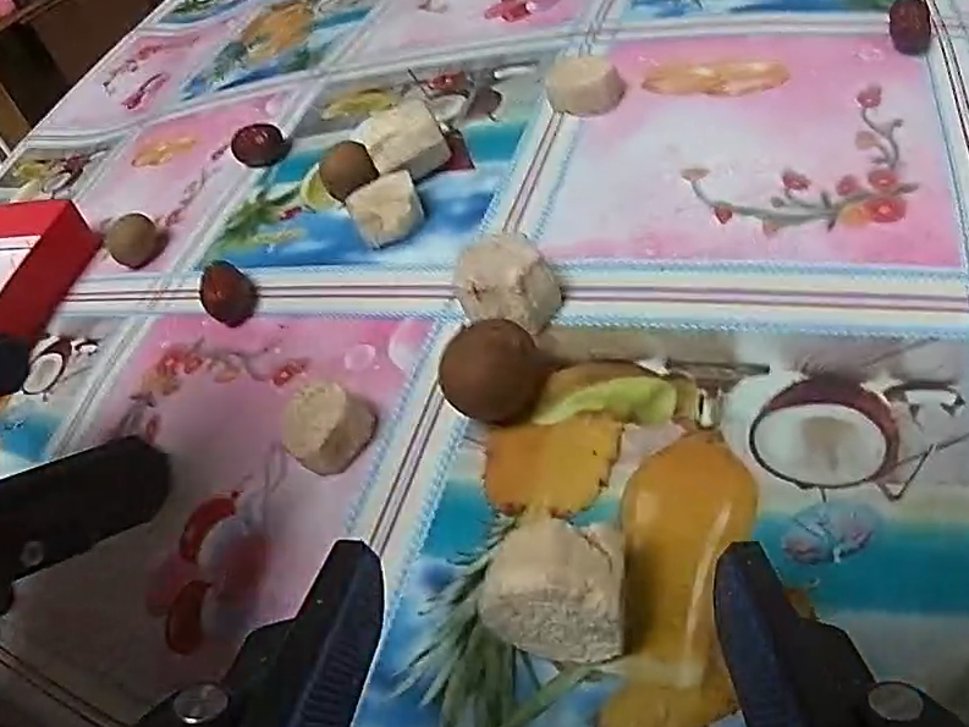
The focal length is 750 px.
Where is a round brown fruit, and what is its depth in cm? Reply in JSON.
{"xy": [491, 364], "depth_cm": 17.2}
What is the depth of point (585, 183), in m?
0.237
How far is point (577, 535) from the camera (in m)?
0.133
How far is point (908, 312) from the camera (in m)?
0.172
